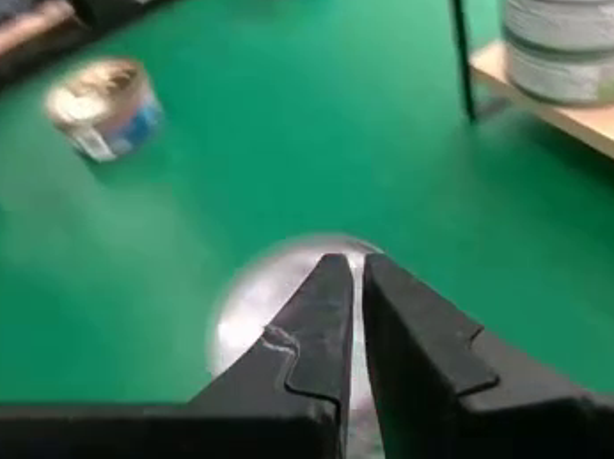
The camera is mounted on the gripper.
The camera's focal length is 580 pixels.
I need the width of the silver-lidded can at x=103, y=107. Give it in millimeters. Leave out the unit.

78

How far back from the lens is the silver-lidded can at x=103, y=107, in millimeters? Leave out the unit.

445

